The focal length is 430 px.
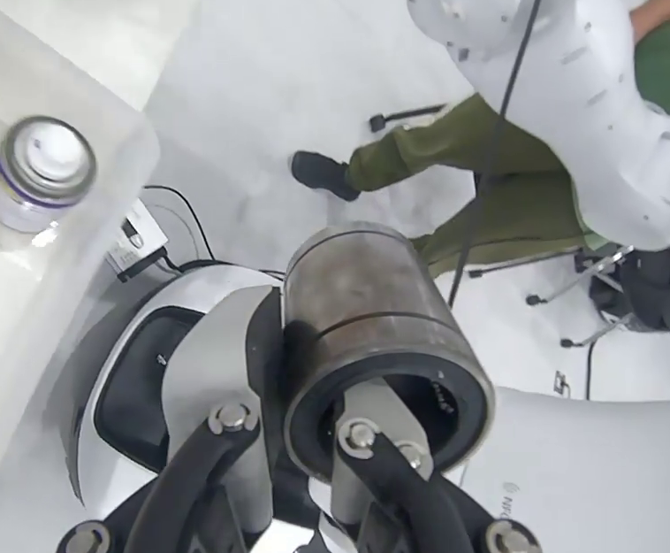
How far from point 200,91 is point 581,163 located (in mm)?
1029

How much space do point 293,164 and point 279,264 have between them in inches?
12.13

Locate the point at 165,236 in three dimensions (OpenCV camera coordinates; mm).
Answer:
(-404, -95, 1007)

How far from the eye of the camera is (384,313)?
0.11 m

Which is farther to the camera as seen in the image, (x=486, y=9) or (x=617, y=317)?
(x=617, y=317)

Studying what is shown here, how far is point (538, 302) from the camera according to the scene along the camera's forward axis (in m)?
2.16

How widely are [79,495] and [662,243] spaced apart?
917 mm

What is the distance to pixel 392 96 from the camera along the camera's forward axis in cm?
168.0

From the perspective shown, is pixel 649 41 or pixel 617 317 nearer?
pixel 649 41

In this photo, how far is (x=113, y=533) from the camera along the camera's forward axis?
70 mm

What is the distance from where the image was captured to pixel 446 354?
106 millimetres

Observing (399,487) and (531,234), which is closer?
(399,487)

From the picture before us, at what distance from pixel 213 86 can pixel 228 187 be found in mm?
275

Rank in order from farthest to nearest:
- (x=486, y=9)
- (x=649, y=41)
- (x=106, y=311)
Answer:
(x=106, y=311) → (x=649, y=41) → (x=486, y=9)

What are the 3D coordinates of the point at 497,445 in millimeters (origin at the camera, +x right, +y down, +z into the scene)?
(130, 134, 327)

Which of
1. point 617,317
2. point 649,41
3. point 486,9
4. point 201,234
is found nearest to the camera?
point 486,9

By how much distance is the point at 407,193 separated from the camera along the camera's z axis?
1.69 m

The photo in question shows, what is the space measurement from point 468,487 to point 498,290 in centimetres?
176.7

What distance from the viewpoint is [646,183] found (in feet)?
1.39

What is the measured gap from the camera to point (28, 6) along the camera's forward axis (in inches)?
11.26

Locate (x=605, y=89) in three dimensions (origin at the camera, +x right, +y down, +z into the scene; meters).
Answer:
(0.211, -0.145, 0.349)

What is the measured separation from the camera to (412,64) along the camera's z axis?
178.8 cm

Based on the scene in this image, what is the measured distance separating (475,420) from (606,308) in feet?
10.20
